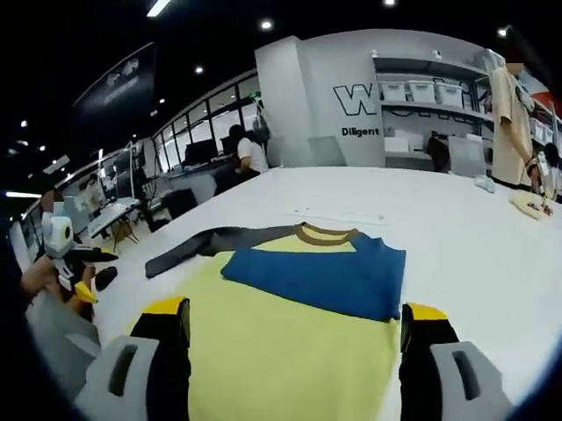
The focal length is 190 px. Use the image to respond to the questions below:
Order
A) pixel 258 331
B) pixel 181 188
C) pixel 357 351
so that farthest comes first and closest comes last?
1. pixel 181 188
2. pixel 258 331
3. pixel 357 351

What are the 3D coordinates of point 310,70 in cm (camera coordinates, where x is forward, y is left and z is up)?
(201.6, -27.3, 215.3)

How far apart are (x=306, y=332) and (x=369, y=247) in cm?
19.0

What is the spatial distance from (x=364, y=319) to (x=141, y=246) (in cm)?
65.7

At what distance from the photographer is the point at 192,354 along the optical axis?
0.548 ft

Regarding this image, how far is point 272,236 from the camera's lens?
0.408m

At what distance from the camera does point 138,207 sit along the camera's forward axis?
0.559 meters

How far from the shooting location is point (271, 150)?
7.208 ft

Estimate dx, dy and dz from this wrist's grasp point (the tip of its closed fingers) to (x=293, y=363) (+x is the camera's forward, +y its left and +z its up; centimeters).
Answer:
(3.1, 0.9, -10.3)

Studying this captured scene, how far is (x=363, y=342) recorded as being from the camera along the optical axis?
0.167 meters

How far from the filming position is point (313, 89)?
215.5 centimetres

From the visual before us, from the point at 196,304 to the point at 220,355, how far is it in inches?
4.25

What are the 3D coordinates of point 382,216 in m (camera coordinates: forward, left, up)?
(0.424, -0.227, 0.009)

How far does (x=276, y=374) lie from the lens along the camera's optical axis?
14.8 centimetres

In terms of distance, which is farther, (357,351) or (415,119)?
(415,119)

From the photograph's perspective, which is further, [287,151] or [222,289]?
[287,151]

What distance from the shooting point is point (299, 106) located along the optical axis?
213.6cm

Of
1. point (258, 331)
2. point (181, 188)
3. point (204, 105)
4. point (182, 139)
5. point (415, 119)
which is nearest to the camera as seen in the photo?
point (258, 331)

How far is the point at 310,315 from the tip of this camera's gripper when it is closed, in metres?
0.114

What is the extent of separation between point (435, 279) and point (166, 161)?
6.755 metres

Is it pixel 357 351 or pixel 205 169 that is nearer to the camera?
pixel 357 351

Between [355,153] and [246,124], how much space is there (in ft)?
7.565

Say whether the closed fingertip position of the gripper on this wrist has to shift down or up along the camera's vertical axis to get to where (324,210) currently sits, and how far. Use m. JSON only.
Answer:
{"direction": "up", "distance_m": 0.082}

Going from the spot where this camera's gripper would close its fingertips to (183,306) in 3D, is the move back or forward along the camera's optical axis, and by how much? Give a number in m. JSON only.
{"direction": "back", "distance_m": 0.041}

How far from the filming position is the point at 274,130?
7.899ft

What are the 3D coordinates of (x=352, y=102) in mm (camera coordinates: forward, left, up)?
(2041, -827, 1596)

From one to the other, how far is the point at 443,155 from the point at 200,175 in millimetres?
2758
